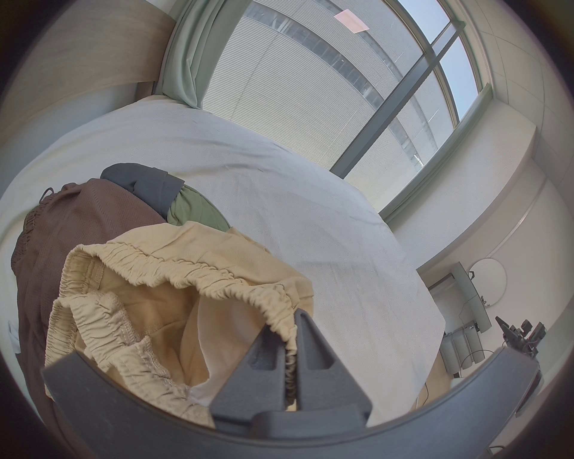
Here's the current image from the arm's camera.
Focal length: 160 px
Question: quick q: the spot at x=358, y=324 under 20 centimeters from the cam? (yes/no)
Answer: No.

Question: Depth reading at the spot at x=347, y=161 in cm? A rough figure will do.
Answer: 133 centimeters.

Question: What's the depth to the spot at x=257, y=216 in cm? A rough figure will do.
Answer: 36 centimeters.

